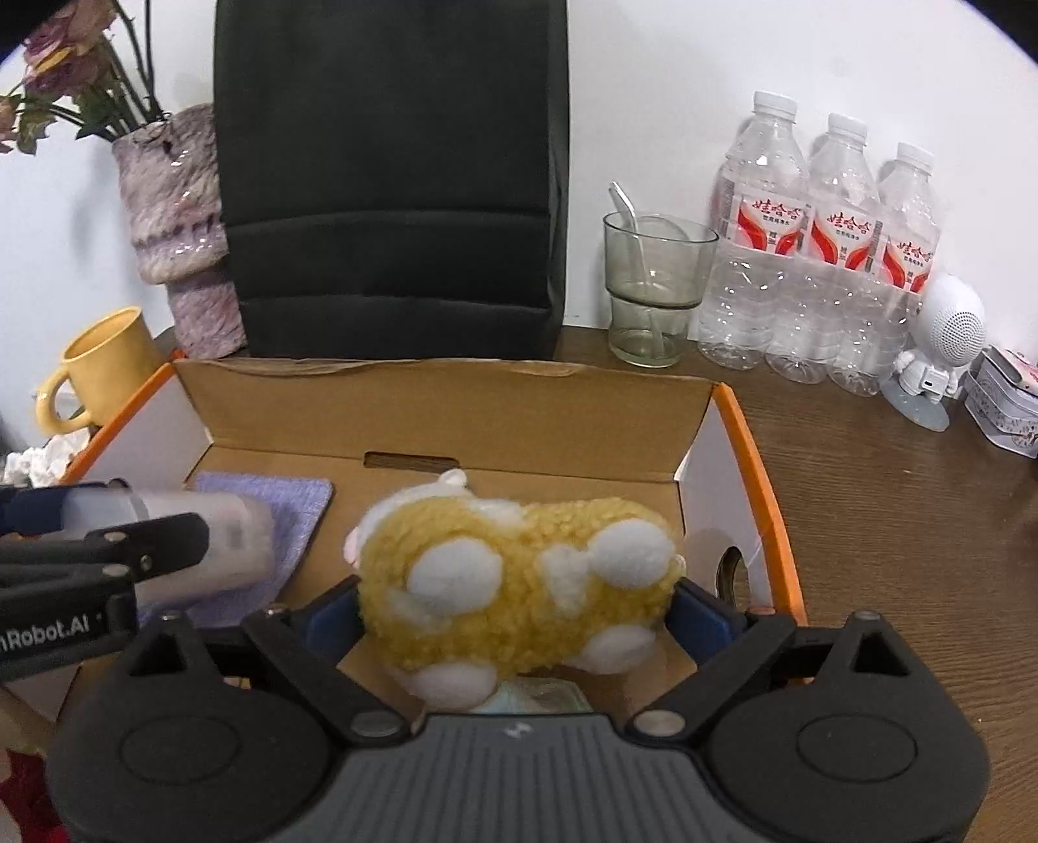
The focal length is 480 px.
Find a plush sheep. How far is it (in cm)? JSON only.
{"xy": [513, 584], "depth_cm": 11.8}
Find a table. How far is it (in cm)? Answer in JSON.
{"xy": [909, 493], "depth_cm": 26.2}
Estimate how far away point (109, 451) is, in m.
0.200
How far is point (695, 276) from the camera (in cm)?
31.0
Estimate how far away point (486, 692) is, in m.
0.116
